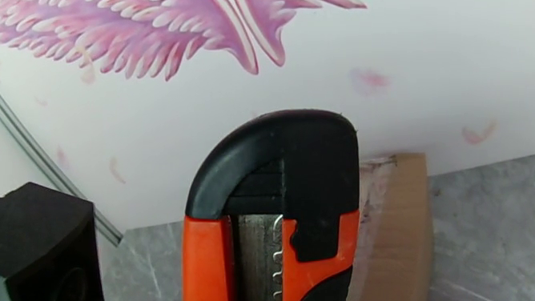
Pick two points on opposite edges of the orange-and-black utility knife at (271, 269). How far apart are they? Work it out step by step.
Real size ≈ 3.5 cm
Opposite edges: (183, 268), (351, 271)
Apparent size = √((351 − 183)² + (271 − 268)²) = 168 px
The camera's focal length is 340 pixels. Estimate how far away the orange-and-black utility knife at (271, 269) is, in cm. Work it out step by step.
Distance = focal length × real size / apparent size = 340 × 3.5 / 168 = 7.1 cm
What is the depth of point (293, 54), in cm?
44.4
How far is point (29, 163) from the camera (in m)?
0.696
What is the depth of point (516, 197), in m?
0.406
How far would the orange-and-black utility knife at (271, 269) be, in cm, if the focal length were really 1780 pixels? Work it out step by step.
Distance = focal length × real size / apparent size = 1780 × 3.5 / 168 = 37.1 cm
